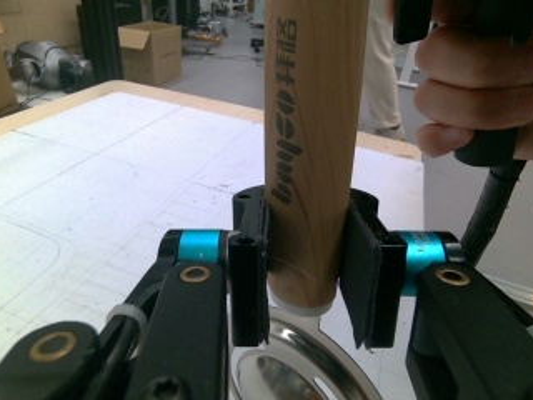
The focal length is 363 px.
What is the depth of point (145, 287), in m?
0.07
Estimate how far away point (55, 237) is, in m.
0.30
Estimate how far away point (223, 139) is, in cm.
48.9
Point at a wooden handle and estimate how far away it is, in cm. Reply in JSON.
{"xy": [313, 142], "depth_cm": 8.4}
